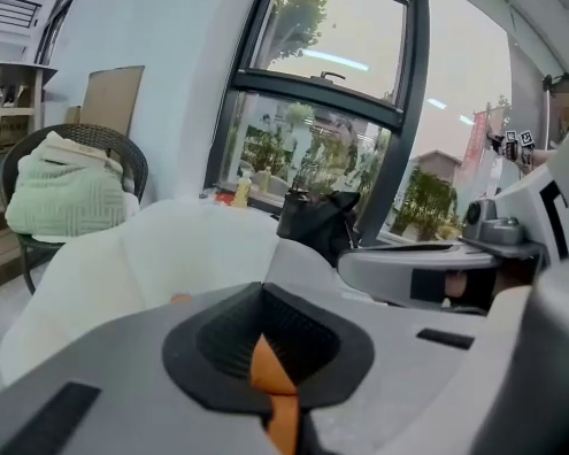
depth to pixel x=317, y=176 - 91.2cm.
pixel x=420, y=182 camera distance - 81.9cm.
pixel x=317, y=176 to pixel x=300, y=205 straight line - 34.5cm.
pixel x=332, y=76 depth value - 65.2cm.
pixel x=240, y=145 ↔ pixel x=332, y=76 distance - 61.9cm.
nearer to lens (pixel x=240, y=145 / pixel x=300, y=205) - Pixel x=300, y=205.
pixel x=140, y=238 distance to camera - 34.5cm.
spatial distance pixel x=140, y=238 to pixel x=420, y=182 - 122.4cm.
